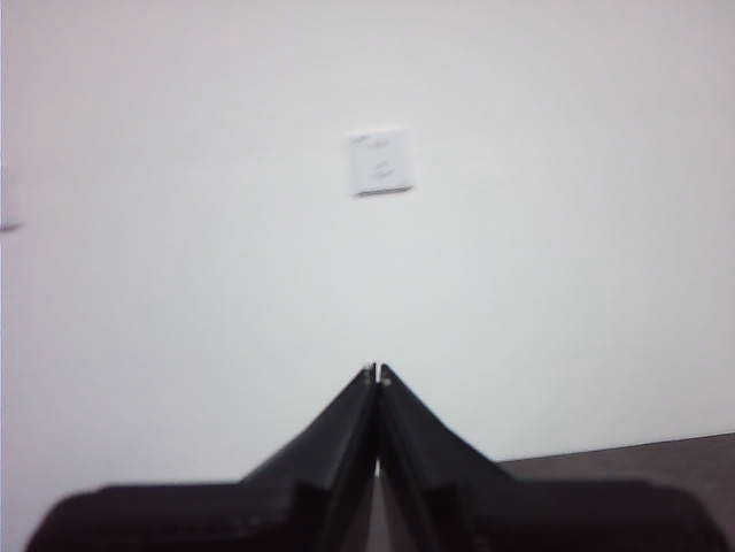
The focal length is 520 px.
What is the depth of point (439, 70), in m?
0.85
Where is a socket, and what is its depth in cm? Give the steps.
Pixel: (381, 160)
Endpoints: (374, 131), (382, 193)
Size in pixels = sqrt((382 - 374)^2 + (193 - 131)^2) = 63 px
True size: about 10.2 cm
Distance from the camera = focal length * true size / size in pixels = 520 * 10.2 / 63 = 84.2 cm
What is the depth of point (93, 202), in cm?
82.4
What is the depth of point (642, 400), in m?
0.86
